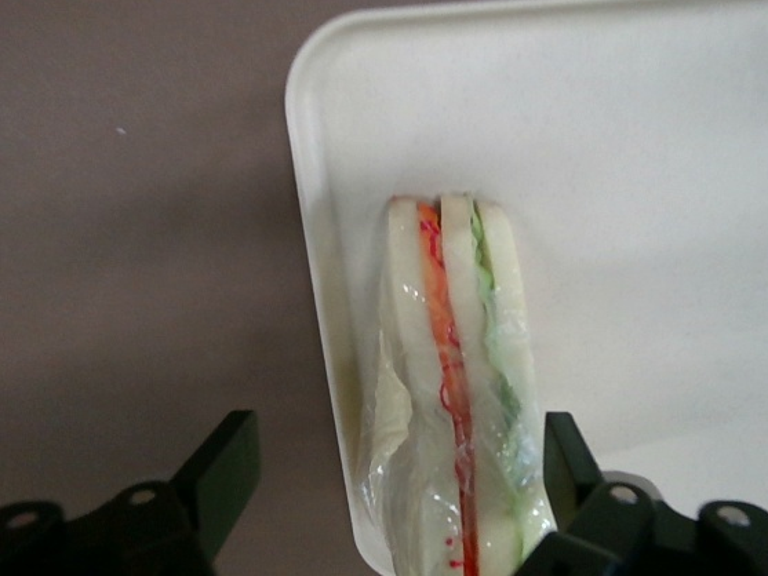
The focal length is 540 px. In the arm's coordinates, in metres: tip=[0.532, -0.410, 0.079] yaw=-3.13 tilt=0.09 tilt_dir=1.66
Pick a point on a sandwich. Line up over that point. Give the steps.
Sandwich: pixel (455, 385)
Going straight down, the gripper lands at: (407, 400)
Offset right in the image ≈ 0.016 m
Offset up in the image ≈ 0.004 m
Image right, in the arm's axes = (cos(yaw), sin(yaw)) = (cos(-3.13), sin(-3.13)) = (-1.000, -0.012)
Image up, in the arm's axes = (-sin(yaw), cos(yaw)) = (0.012, -1.000)
Move = offset right × image right + offset up × image up = 0.016 × (-1.000, -0.012) + 0.004 × (0.012, -1.000) = (-0.016, -0.004) m
Goal = tip + move = (0.532, -0.410) + (-0.016, -0.004) = (0.516, -0.414) m
Distance to move = √((-0.016)² + (-0.004)²) = 0.016 m
Lined up already (within 0.02 m)? 0.016 < 0.02, so yes
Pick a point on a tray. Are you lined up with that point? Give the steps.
Tray: pixel (662, 190)
Going straight down, the gripper lands at: (407, 400)
Offset right in the image ≈ 0.105 m
Offset up in the image ≈ 0.060 m
Image right, in the arm's axes = (cos(yaw), sin(yaw)) = (cos(-3.13), sin(-3.13)) = (-1.000, -0.012)
Image up, in the arm's axes = (-sin(yaw), cos(yaw)) = (0.012, -1.000)
Move = offset right × image right + offset up × image up = 0.105 × (-1.000, -0.012) + 0.060 × (0.012, -1.000) = (-0.104, -0.061) m
Goal = tip + move = (0.532, -0.410) + (-0.104, -0.061) = (0.428, -0.471) m
Distance to move = √((-0.104)² + (-0.061)²) = 0.121 m
Lined up (within 0.02 m)? 0.121 ≥ 0.02, so no
